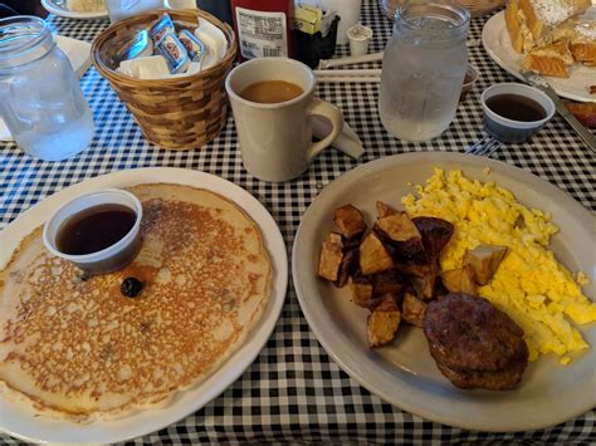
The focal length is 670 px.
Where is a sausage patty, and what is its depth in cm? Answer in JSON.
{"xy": [473, 334], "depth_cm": 42.7}
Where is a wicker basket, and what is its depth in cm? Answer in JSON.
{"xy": [169, 97], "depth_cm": 55.9}
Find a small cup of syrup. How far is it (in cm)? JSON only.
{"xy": [97, 230], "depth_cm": 50.4}
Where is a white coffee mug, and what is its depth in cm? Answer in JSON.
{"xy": [278, 121], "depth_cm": 52.5}
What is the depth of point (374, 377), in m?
0.425
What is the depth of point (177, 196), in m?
0.552
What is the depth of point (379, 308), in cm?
46.2
